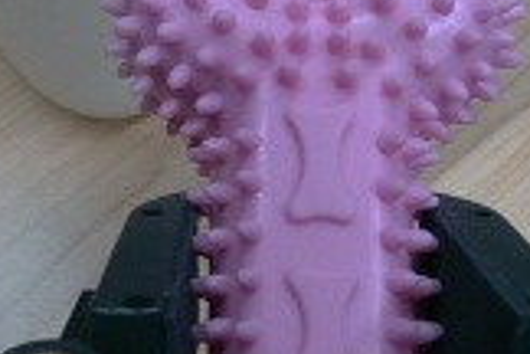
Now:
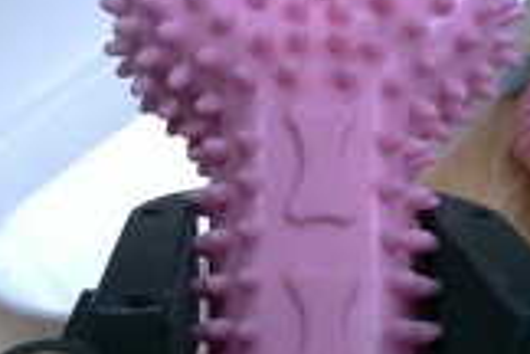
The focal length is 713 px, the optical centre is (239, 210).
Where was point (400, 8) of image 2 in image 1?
moved
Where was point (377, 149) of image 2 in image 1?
moved
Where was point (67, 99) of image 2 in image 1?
out of view
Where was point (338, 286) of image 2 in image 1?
moved
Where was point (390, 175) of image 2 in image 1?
moved
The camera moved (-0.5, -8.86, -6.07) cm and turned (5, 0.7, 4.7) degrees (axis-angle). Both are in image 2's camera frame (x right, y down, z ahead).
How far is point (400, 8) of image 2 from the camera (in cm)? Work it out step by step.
Match in image 1: it moved, so can't triangulate
Depth: about 8.3 cm
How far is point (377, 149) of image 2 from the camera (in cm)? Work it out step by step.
Match in image 1: it moved, so can't triangulate
Depth: about 8.0 cm
